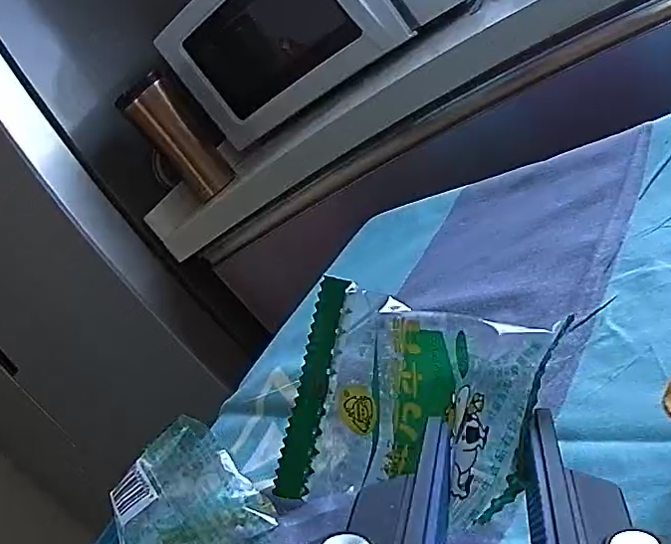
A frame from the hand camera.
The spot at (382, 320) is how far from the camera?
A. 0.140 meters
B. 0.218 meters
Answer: A
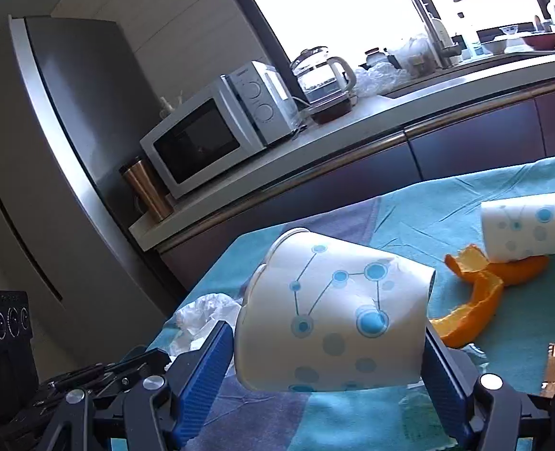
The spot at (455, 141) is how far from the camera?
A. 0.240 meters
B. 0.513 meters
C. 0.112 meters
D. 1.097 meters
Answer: B
